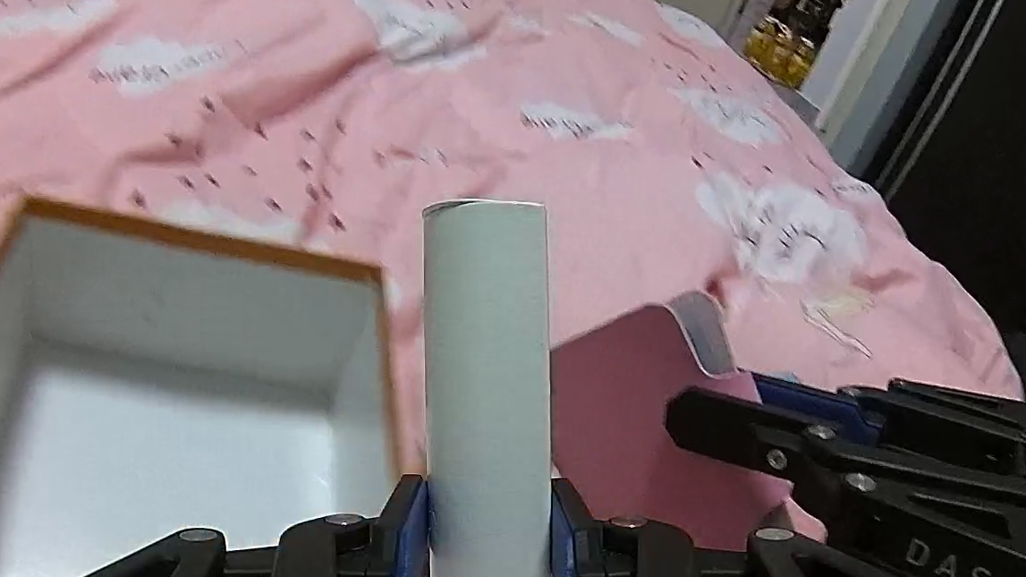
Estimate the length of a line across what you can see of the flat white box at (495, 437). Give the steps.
Actual size ~ 2.6 cm
Endpoints: (427, 439), (550, 437)
Size in the image = sqrt((550 - 427)**2 + (439 - 437)**2) = 123 px
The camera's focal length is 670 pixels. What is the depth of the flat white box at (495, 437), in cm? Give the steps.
Depth = focal length * actual size / size in the image = 670 * 2.6 / 123 = 14.2 cm
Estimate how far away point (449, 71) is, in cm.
84.6
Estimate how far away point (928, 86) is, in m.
1.76
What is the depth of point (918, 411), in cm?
17.6
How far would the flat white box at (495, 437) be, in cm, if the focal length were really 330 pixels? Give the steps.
Depth = focal length * actual size / size in the image = 330 * 2.6 / 123 = 7.0 cm
